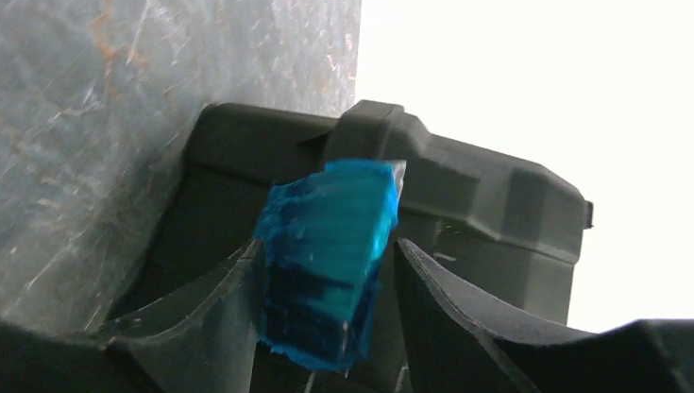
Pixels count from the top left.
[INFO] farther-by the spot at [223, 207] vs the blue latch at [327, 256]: 8.5 centimetres
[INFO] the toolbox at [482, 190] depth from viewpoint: 18.0 centimetres
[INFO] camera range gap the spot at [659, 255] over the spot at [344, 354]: 50.8 centimetres
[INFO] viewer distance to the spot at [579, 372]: 4.2 centimetres
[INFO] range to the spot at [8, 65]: 12.3 centimetres
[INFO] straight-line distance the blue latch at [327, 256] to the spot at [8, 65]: 11.6 centimetres
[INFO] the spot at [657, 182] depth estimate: 55.8 centimetres
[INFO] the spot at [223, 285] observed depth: 9.7 centimetres
